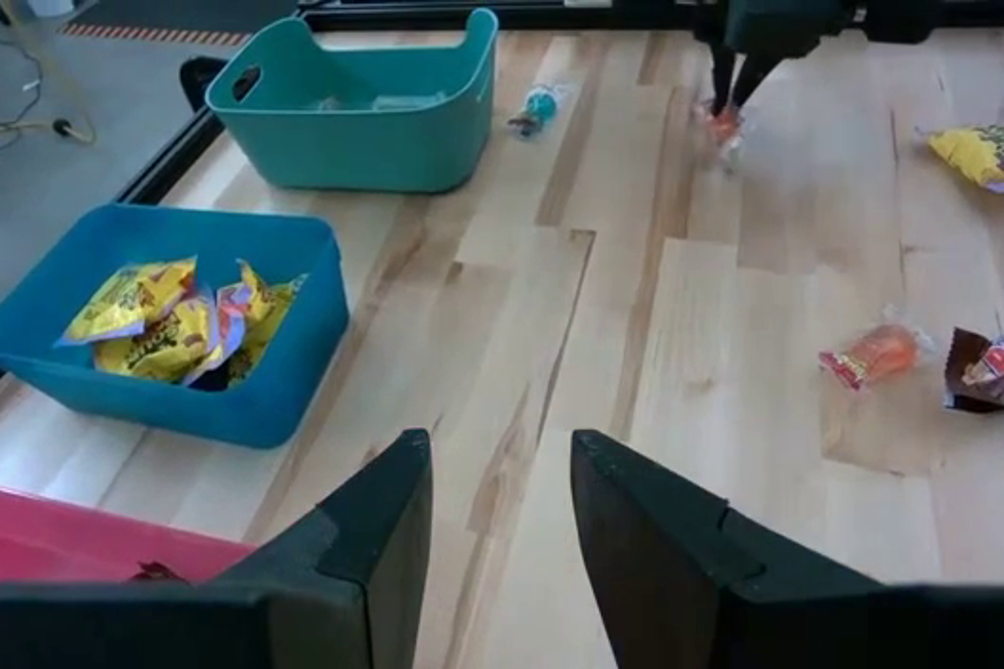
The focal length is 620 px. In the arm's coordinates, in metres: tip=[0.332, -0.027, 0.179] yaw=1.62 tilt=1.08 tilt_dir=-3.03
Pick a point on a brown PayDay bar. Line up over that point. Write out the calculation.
Brown PayDay bar: at (997, 369)
Going straight down, the gripper lands: below the image
Gap right in the image: about 0.224 m
Gap up in the image: about 0.117 m
Image right, in the arm's axes = (cos(yaw), sin(yaw)) = (cos(1.62), sin(1.62)) = (-0.049, 0.999)
Image up, in the arm's axes = (-sin(yaw), cos(yaw)) = (-0.999, -0.049)
Move = gap right * image right + gap up * image up = 0.224 * (-0.049, 0.999) + 0.117 * (-0.999, -0.049) = (-0.128, 0.218) m
New position = tip + move = (0.332, -0.027) + (-0.128, 0.218) = (0.204, 0.191) m
Length of the move = sqrt((-0.128)^2 + 0.218^2) = 0.253 m
Lined up already (within 0.02 m)? 0.253 >= 0.02, so no
